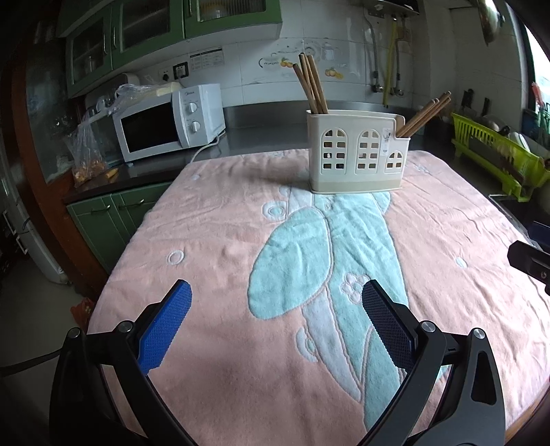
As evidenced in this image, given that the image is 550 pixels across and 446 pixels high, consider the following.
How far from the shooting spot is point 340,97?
95.5 cm

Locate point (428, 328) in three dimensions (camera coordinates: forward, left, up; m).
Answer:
(0.061, -0.061, -0.043)

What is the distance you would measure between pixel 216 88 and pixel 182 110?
0.857 ft

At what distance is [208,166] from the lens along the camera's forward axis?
539 millimetres

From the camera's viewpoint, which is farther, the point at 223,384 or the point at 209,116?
the point at 209,116

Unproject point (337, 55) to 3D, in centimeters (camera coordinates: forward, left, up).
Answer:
(81.1, -30.8, 85.9)

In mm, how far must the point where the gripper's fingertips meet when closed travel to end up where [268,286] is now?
103

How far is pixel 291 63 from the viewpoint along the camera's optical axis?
0.85 m

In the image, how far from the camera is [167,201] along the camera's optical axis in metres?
0.40

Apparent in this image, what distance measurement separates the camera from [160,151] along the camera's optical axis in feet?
2.43

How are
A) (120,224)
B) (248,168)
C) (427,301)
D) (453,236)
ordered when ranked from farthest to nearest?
(120,224) → (248,168) → (453,236) → (427,301)

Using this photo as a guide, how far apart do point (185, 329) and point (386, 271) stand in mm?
236

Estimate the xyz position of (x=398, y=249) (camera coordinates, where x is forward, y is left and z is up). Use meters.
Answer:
(0.251, -0.164, -0.038)

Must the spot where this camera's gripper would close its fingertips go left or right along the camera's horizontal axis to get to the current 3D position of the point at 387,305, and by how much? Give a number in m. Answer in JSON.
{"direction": "right", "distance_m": 0.051}

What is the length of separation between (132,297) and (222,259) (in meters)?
0.13

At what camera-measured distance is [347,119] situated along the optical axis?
29.4 cm

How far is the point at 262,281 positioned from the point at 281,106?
988 millimetres

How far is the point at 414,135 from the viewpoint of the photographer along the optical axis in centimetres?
84.5

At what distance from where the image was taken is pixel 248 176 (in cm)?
45.7

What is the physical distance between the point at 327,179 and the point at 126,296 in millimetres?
366

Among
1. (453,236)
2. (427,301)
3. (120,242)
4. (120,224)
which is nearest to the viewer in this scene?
(427,301)

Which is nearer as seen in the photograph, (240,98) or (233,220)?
(233,220)

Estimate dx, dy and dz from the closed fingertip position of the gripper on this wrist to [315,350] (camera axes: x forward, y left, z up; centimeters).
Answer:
(3.4, -3.4, -8.1)

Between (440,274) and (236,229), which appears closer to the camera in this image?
(440,274)

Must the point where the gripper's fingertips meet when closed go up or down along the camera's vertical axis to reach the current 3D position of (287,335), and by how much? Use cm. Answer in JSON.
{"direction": "down", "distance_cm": 7.2}

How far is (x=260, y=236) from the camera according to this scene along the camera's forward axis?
29.3 cm

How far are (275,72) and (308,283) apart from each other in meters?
1.05
